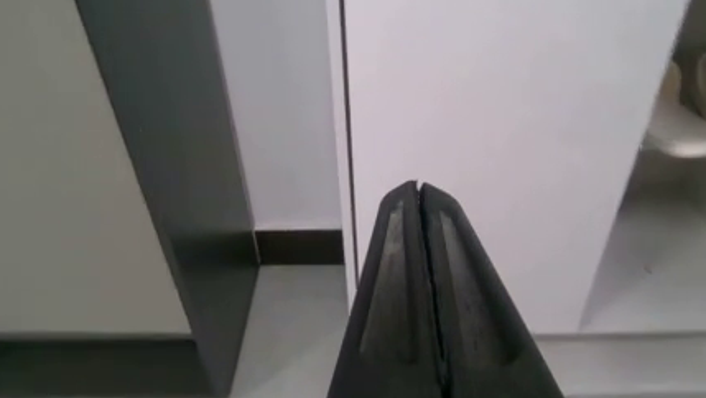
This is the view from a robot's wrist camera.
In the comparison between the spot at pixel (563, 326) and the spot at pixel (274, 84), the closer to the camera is the spot at pixel (563, 326).
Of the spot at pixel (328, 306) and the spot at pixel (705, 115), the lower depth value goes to the spot at pixel (705, 115).
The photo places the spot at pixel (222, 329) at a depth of 66 cm.
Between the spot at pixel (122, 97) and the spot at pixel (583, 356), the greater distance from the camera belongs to the spot at pixel (583, 356).
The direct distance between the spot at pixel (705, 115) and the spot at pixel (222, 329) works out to 57 cm.
